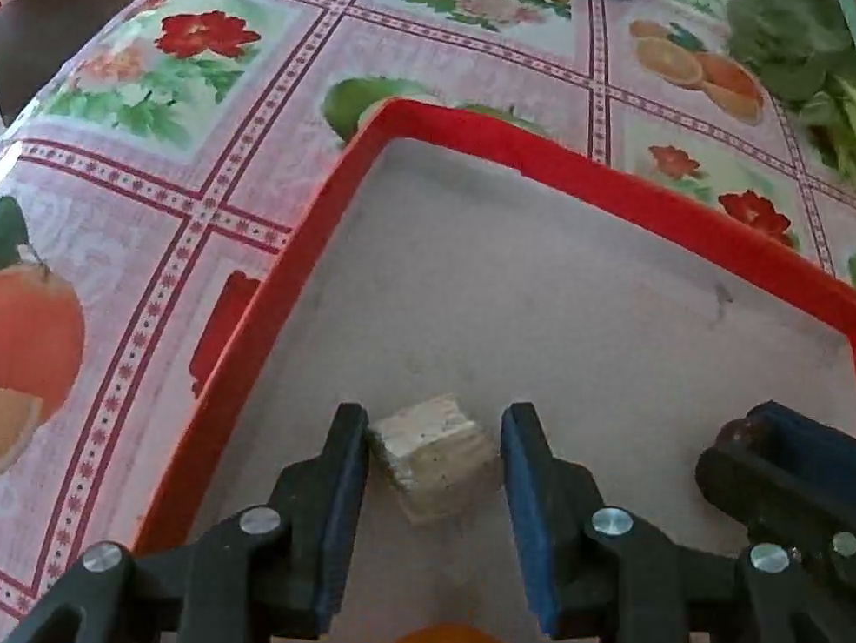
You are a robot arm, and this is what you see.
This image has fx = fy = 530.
**What does the pale white fruit chunk at 437,457 measure across?
[A] 2 cm [B] 1 cm**
A

**What distance separates the pale white fruit chunk at 437,457 from the camera?
[A] 6 cm [B] 10 cm**
B

